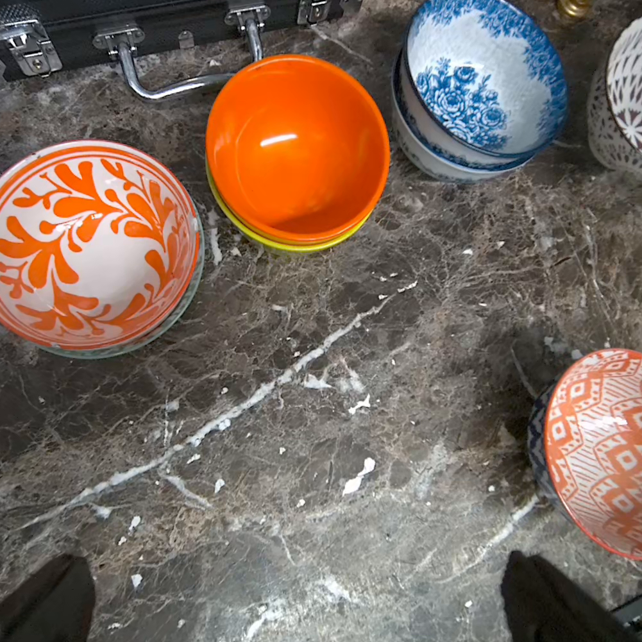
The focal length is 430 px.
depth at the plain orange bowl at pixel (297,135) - 29.2 cm
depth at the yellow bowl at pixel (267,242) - 25.8 cm
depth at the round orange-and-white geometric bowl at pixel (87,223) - 26.8 cm
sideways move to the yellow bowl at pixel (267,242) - 1.8 cm to the left
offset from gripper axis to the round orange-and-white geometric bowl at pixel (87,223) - 13.0 cm to the left; 2.3 cm up
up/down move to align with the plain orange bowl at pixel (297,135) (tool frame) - 6.7 cm up
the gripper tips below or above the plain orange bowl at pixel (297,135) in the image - below
